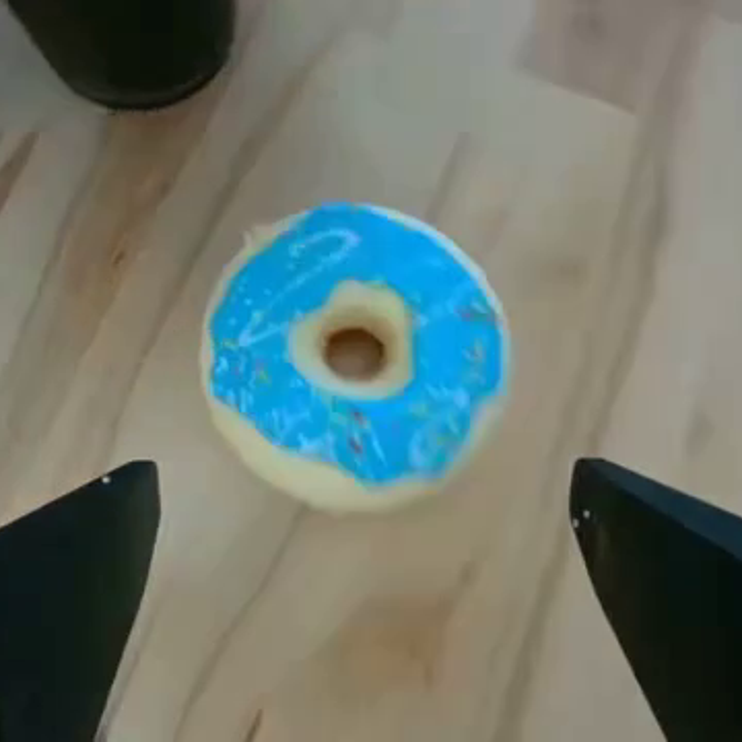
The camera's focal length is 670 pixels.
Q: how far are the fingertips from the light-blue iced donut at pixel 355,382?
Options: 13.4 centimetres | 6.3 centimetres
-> 6.3 centimetres
